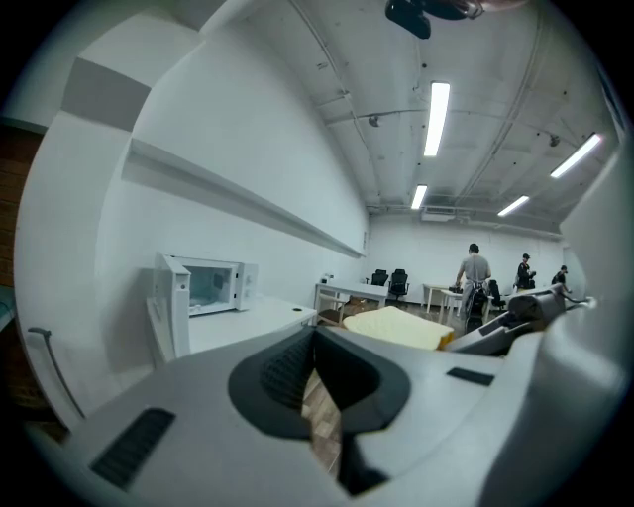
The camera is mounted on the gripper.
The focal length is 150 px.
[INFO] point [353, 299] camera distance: 3.94 m.
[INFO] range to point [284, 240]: 1.51 m.
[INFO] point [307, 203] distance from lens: 1.55 m.
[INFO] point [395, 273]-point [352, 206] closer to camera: Point [352, 206].
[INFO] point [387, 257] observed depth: 4.57 m.
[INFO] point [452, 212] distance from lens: 3.43 m.
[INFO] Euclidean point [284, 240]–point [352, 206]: 2.03 m.
